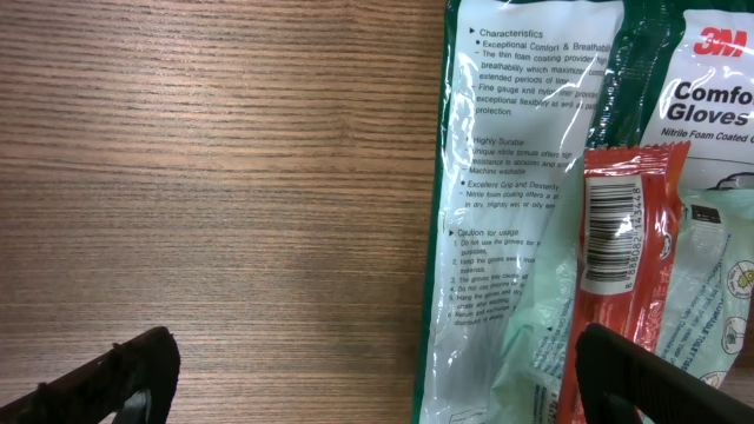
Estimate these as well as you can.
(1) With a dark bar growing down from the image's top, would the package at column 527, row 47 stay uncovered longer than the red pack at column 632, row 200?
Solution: no
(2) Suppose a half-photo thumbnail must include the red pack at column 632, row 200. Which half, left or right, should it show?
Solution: right
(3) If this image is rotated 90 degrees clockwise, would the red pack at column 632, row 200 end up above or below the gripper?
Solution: below
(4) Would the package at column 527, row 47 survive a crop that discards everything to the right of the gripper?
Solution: no
